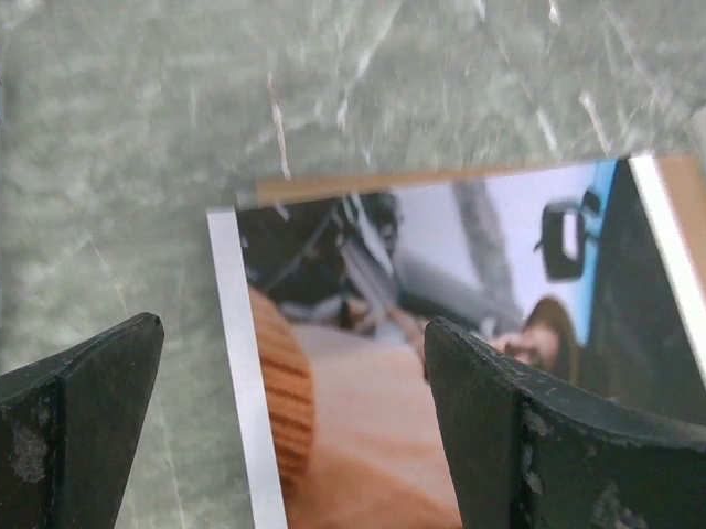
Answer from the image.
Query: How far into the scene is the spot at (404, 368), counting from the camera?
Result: I'd say 10.8 in.
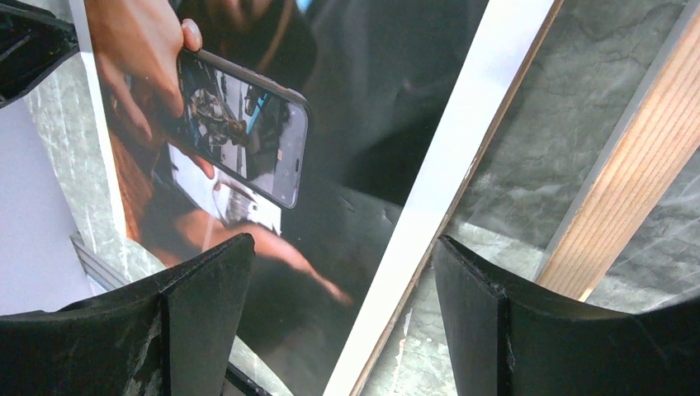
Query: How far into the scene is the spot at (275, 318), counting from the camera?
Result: I'd say 10.9 in.
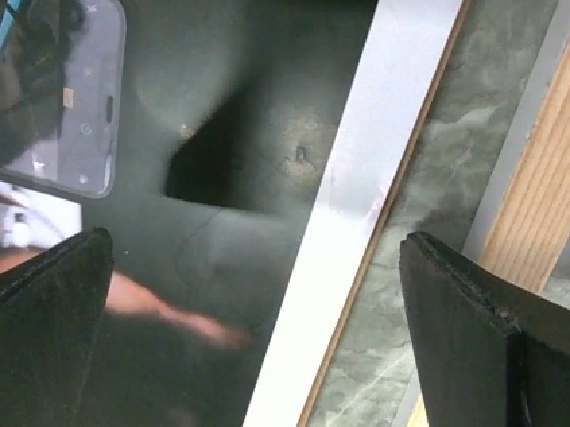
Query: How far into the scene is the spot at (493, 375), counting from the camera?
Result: I'd say 3.5 in.
